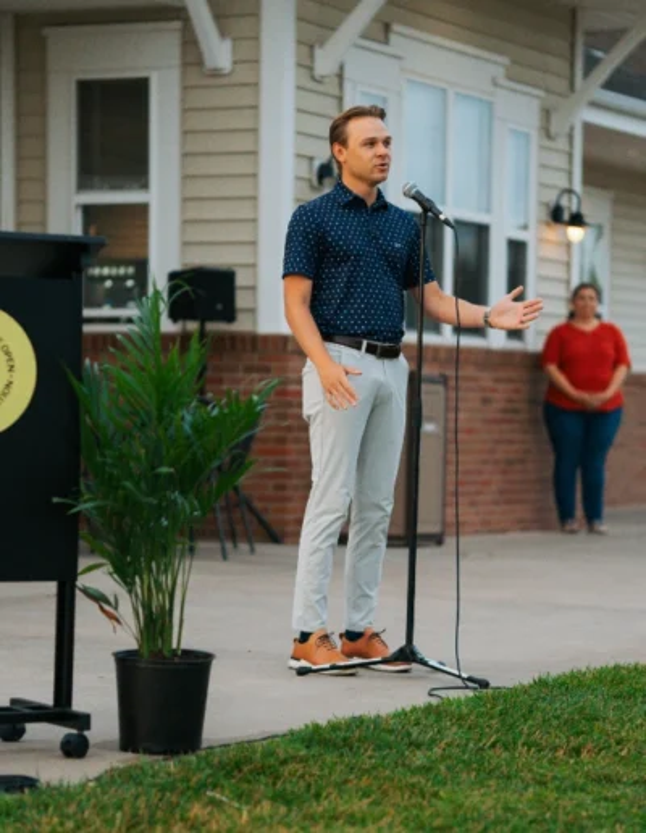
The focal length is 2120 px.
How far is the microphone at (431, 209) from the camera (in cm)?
730.1
